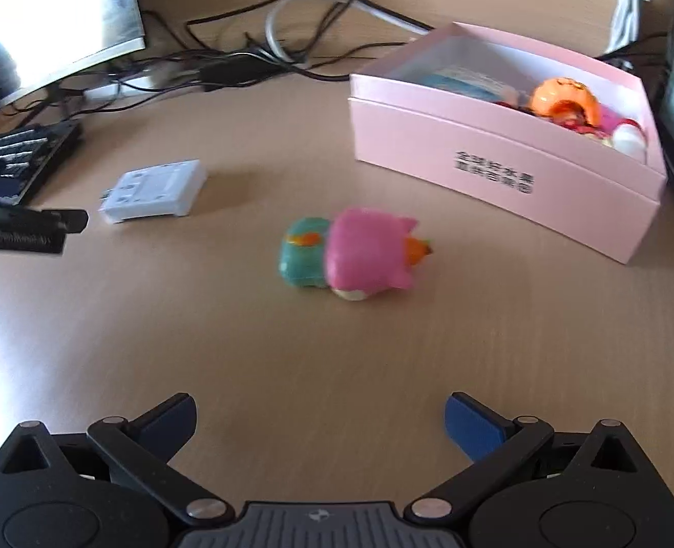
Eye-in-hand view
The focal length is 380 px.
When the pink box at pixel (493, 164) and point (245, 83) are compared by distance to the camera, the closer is the pink box at pixel (493, 164).
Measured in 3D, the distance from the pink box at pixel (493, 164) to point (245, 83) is 0.31 m.
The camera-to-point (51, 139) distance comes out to 0.34 m.
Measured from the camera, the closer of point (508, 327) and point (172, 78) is point (508, 327).
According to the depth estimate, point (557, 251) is 0.20 m from the camera.
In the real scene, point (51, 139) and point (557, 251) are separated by 0.50 m, point to point.
